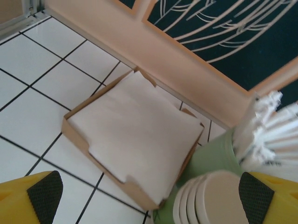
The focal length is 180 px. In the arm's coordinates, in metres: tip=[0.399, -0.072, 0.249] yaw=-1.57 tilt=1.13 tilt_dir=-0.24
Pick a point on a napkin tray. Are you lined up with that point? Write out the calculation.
Napkin tray: pixel (135, 130)
Where the gripper would land, going straight down: (75, 219)
Offset right in the picture ~ 0.070 m
Offset up in the picture ~ 0.145 m
Picture right, in the arm's axes = (cos(yaw), sin(yaw)) = (cos(-1.57), sin(-1.57)) = (0.001, -1.000)
Picture up, in the arm's axes = (-sin(yaw), cos(yaw)) = (1.000, 0.001)
Move = offset right * picture right + offset up * picture up = 0.070 * (0.001, -1.000) + 0.145 * (1.000, 0.001) = (0.145, -0.070) m
Target = tip + move = (0.399, -0.072) + (0.145, -0.070) = (0.544, -0.142) m
Length of the move = sqrt(0.145**2 + (-0.070)**2) = 0.161 m
Lined up (within 0.02 m)? 0.161 >= 0.02, so no
